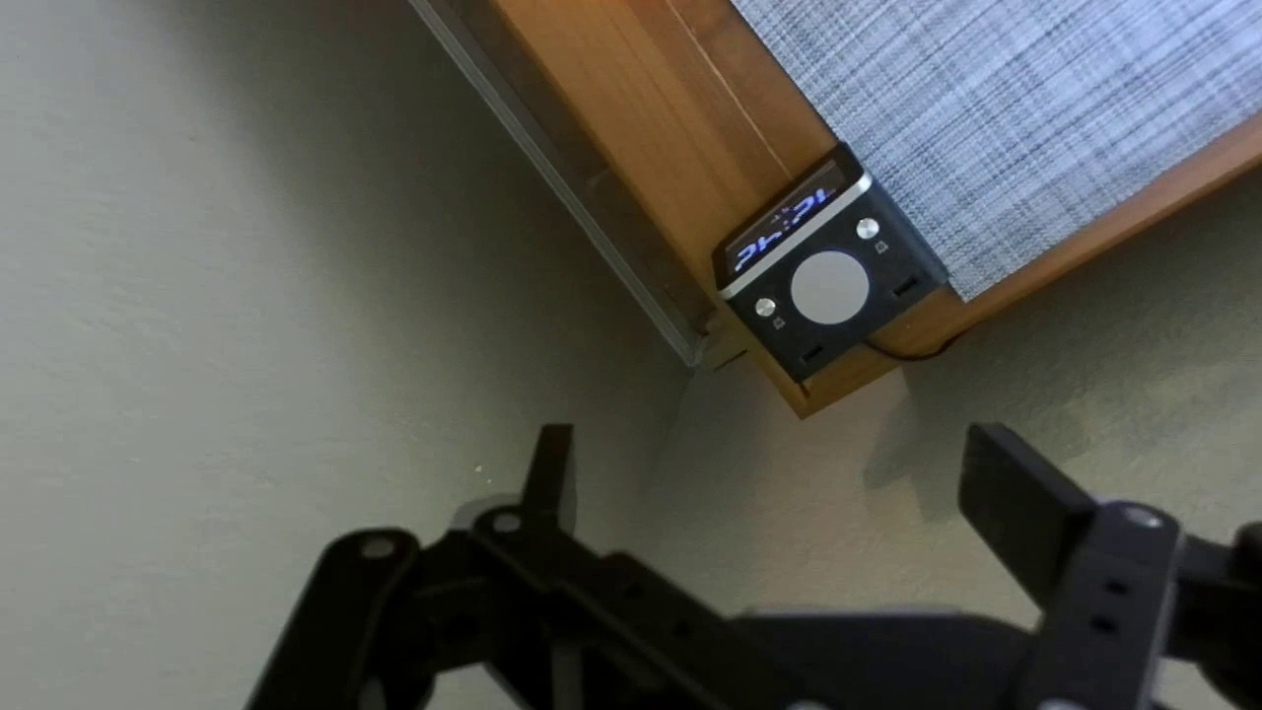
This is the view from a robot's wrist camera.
Operator: x, y, z in meters of the button relative to the camera (x right, y down, z forward)?
Robot: (0.070, -0.028, 0.388)
Operator: Report x, y, z in meters for the disc, relative to the camera, with axes x right, y down, z forward.
Robot: (0.100, -0.037, 0.376)
Operator: Estimate where the clock is relative to the camera in 3D, returning x, y, z in meters with axes x right, y down, z forward.
Robot: (0.098, -0.010, 0.390)
